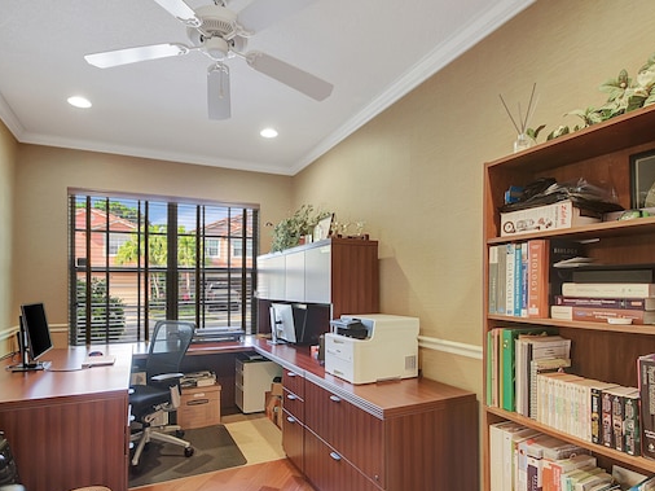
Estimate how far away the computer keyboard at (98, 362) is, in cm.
314.6
